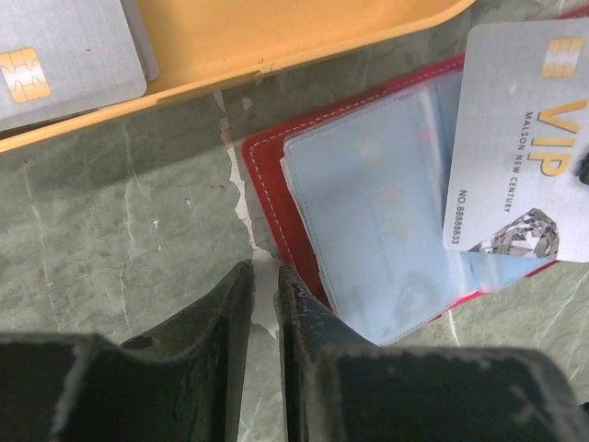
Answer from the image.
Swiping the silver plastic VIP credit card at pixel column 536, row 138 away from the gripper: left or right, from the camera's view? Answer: right
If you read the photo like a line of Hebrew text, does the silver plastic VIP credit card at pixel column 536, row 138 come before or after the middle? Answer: before
